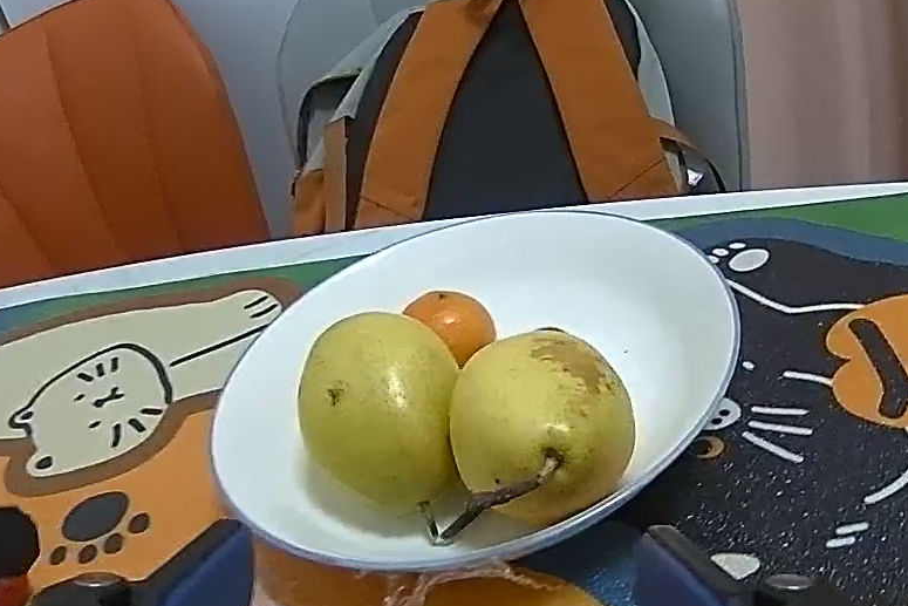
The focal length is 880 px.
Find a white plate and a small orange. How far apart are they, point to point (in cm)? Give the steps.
White plate: pixel (614, 281), depth: about 37.0 cm
Small orange: pixel (471, 319), depth: about 35.7 cm
Difference in the image plane: about 6.4 cm
Depth difference = 37.0 - 35.7 = 1.3 cm
Straight-line distance = sqrt(difference in the image plane^2 + depth difference^2) = sqrt(6.4^2 + 1.3^2) = 6.5 cm
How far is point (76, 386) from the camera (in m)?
0.488
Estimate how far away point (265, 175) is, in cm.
116.9
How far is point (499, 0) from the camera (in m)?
0.753
